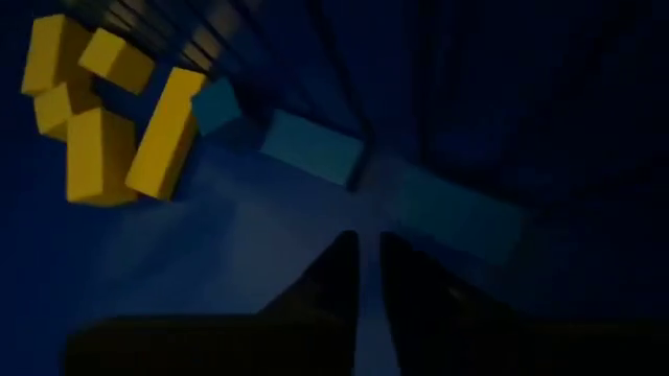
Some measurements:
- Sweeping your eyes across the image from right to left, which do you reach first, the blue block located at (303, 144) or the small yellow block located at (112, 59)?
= the blue block
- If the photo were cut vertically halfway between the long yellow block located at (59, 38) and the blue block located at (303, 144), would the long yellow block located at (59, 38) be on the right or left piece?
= left
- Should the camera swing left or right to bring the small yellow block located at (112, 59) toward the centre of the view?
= left
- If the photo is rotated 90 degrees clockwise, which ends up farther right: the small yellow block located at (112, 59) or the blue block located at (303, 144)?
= the small yellow block
